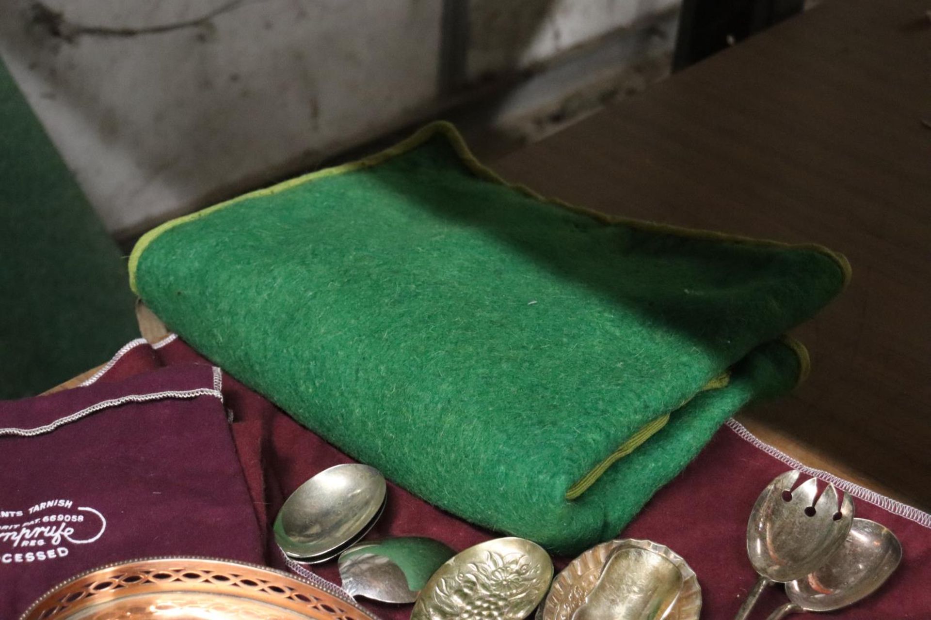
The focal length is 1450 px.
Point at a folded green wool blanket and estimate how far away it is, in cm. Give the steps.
Pixel: (487, 330)
Endpoints: (129, 269), (794, 380)
Size in pixels = sqrt((794 - 129)^2 + (380 - 269)^2) = 674 px
Real size ≈ 39.1 cm
Distance = focal length * real size / size in pixels = 1450 * 39.1 / 674 = 84.1 cm
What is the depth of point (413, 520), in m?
0.812
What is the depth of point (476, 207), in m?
0.986
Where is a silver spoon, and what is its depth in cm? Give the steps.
Pixel: (392, 567)
Endpoints: (340, 577), (454, 553)
Size in pixels = sqrt((454 - 340)^2 + (577 - 553)^2) = 116 px
Real size ≈ 6.1 cm
Distance = focal length * real size / size in pixels = 1450 * 6.1 / 116 = 76.2 cm
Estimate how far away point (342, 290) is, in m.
0.848
